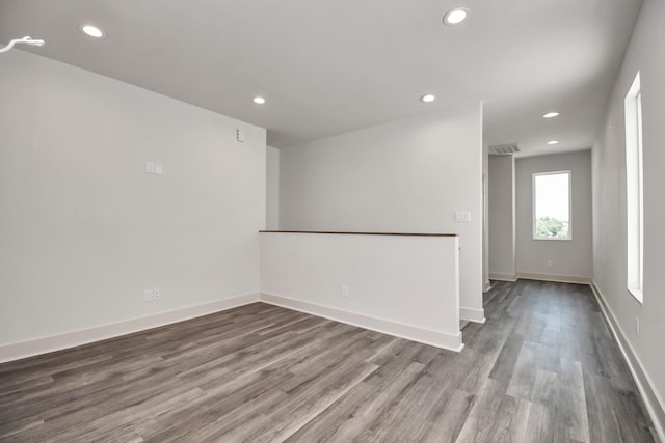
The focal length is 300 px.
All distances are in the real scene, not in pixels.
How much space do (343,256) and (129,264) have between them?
2.22 meters

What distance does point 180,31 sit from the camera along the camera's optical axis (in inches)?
88.5

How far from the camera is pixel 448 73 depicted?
2826 mm

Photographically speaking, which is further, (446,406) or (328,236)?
(328,236)

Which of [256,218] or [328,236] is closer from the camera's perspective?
[328,236]

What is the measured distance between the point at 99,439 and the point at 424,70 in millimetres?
3448

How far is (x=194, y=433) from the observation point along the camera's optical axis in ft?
5.16

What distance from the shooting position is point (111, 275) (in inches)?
116

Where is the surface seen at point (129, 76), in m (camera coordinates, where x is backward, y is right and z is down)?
(-2.91, -1.96, -1.40)

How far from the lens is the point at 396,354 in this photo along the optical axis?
2.56m

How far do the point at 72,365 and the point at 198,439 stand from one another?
60.9 inches

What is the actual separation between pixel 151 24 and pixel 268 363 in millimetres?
2668

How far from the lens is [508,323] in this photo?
3.42 meters

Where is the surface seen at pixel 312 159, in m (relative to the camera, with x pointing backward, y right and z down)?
(-5.14, -0.35, -1.06)

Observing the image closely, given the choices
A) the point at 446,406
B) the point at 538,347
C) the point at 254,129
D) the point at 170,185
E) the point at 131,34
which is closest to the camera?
the point at 446,406

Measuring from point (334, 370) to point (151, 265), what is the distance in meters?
2.27

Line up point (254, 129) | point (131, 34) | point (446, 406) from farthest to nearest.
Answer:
point (254, 129), point (131, 34), point (446, 406)

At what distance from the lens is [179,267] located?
3.46 meters

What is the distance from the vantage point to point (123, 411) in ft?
5.79

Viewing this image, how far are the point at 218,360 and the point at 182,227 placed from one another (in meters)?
1.70

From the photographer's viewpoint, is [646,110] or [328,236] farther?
[328,236]

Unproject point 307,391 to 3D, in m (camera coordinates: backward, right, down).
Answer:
(-1.98, -0.17, 1.12)

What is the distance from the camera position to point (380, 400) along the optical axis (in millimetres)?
1878
